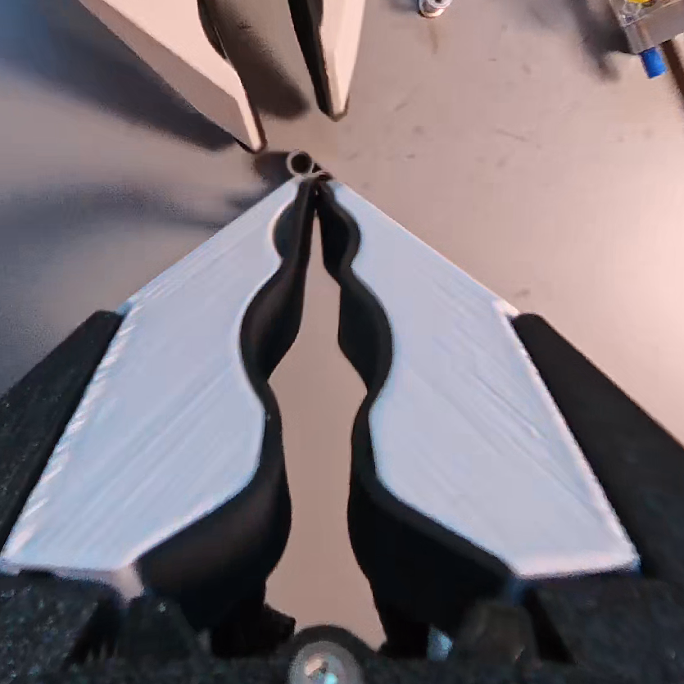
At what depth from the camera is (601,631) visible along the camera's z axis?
6.4 centimetres

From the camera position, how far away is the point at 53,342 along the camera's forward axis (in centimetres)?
17.3

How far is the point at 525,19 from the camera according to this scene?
0.581 feet

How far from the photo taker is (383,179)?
17.9cm

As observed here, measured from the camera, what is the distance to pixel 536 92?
7.13 inches
